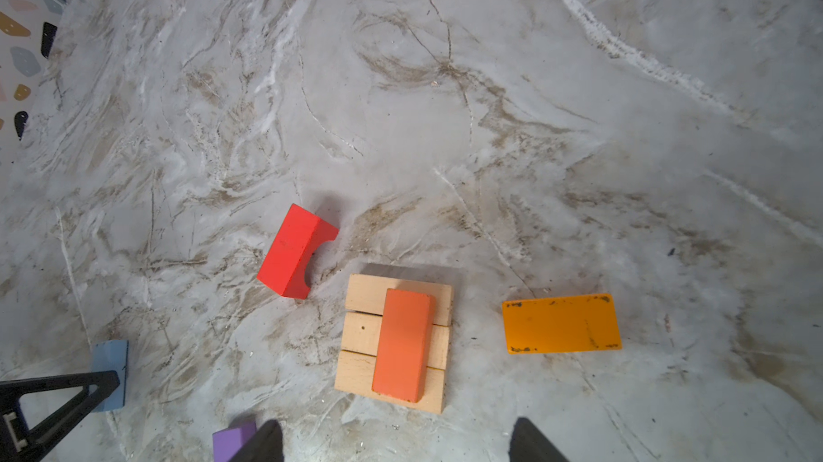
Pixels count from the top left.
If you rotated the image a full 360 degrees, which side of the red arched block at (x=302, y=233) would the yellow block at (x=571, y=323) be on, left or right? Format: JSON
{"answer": "right"}
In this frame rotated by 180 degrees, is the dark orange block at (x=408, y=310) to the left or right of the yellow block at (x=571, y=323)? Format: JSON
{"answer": "right"}
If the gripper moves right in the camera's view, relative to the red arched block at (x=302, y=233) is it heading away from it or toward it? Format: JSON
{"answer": "away from it"}
